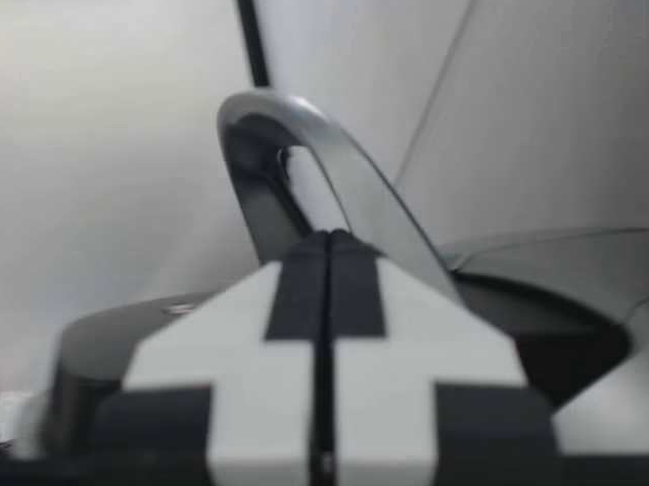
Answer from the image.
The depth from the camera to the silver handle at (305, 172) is 28.2 inches.
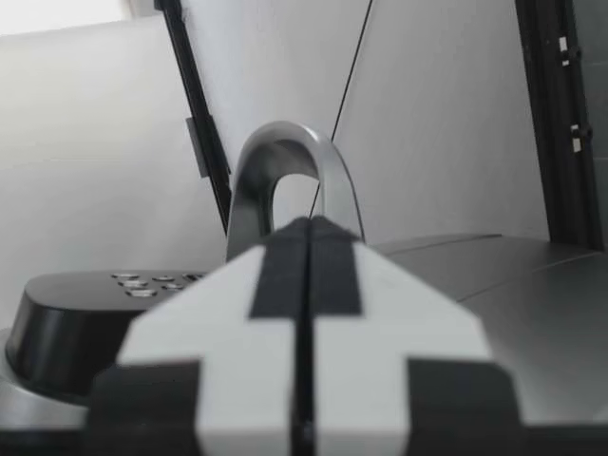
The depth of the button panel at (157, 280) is 9.1 inches.
